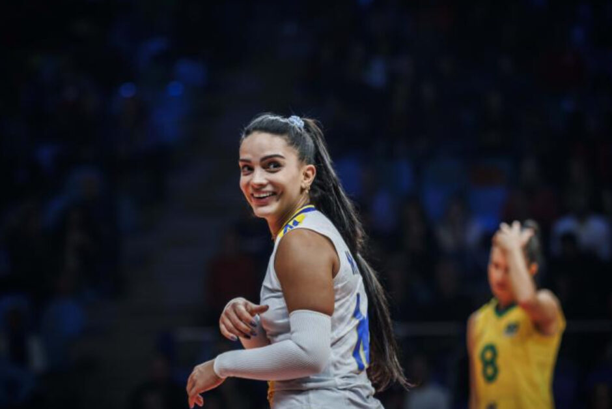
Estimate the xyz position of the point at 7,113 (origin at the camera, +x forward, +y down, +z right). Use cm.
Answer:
(2114, -105, -347)

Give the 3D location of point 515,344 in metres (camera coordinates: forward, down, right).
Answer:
(9.09, 0.70, 1.05)

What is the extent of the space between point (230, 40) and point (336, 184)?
1921 centimetres

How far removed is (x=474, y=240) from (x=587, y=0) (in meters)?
6.84

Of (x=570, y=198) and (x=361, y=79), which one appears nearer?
(x=570, y=198)

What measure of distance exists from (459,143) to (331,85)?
2.19 metres

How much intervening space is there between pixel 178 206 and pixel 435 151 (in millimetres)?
3236

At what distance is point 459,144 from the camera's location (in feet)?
63.4

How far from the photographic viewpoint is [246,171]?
5.68 m

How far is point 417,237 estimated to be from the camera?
642 inches

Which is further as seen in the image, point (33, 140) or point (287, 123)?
point (33, 140)

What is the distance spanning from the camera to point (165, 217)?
20187 millimetres

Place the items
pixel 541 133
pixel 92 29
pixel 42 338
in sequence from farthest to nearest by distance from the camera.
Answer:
pixel 92 29 > pixel 541 133 > pixel 42 338

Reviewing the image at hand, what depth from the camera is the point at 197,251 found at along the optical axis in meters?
19.3

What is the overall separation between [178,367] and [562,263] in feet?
10.9

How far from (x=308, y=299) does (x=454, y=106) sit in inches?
589

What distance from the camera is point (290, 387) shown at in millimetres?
5344

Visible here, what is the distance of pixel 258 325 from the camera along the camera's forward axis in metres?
5.50

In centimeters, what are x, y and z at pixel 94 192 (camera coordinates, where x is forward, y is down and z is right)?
(1806, -12, -211)

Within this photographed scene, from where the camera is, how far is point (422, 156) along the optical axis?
61.2ft

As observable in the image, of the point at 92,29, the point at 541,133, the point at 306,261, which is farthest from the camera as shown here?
the point at 92,29

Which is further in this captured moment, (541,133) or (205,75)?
(205,75)

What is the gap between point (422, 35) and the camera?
71.6 feet
